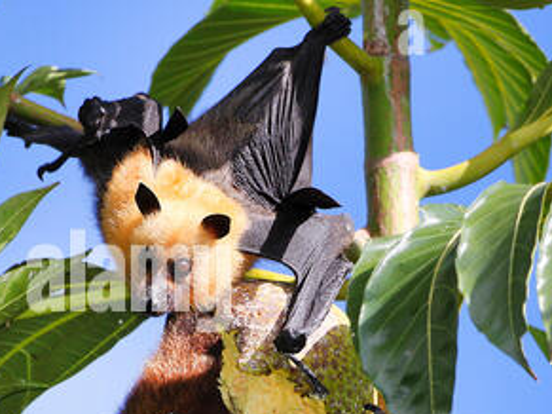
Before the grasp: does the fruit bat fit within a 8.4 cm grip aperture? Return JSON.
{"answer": false}
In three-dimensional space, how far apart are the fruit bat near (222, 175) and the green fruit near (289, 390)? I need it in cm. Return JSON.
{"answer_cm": 13.4}
